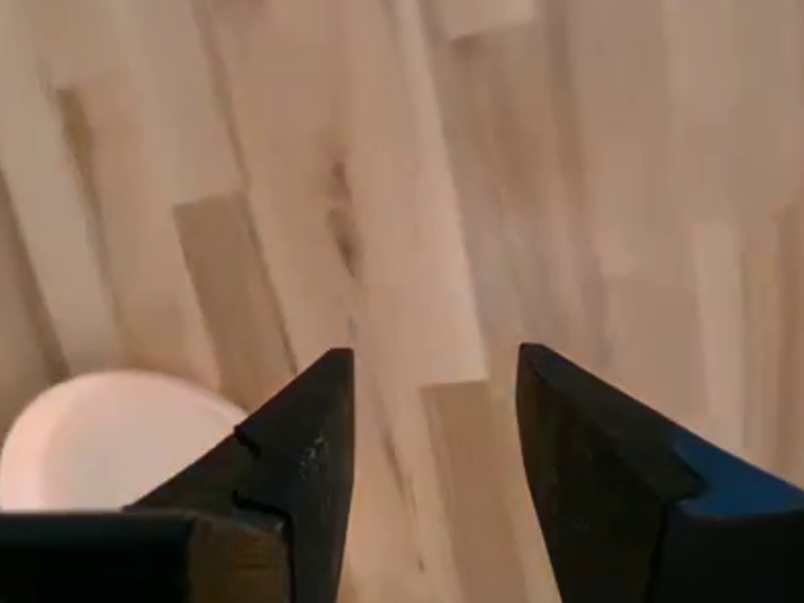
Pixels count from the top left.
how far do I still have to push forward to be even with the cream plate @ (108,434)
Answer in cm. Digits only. 20.1
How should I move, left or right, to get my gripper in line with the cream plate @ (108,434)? left
